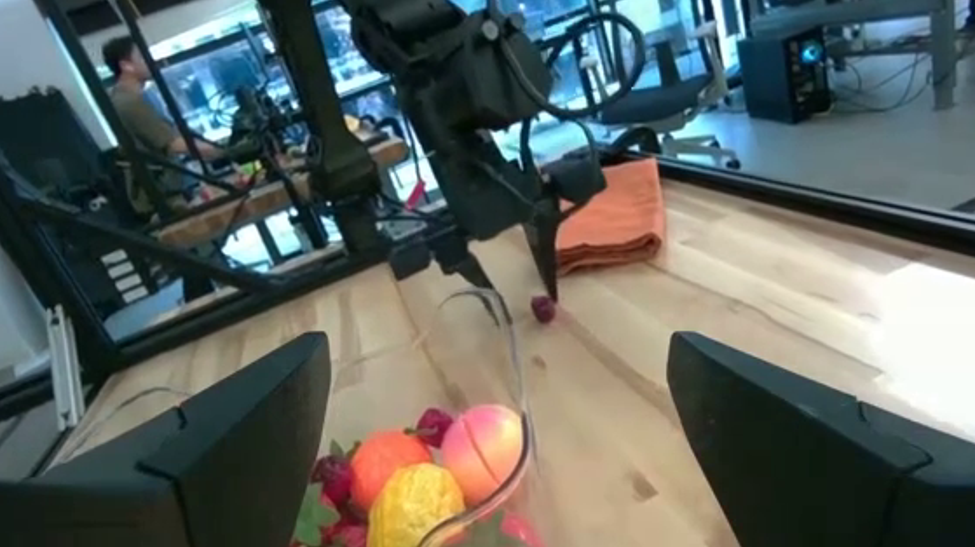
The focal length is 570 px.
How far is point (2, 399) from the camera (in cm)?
71.4
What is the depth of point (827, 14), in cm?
311.9
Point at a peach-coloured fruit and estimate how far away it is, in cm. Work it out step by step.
Pixel: (482, 446)
Opposite edges: (453, 477), (517, 413)
Size in pixels = sqrt((517 - 453)^2 + (477 - 413)^2) = 91 px
Real size ≈ 4.9 cm
Distance from the camera = focal length * real size / size in pixels = 570 * 4.9 / 91 = 30.7 cm
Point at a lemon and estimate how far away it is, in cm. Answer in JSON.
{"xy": [419, 502], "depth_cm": 27.0}
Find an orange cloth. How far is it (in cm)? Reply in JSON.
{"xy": [609, 236], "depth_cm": 55.7}
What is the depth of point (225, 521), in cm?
6.5
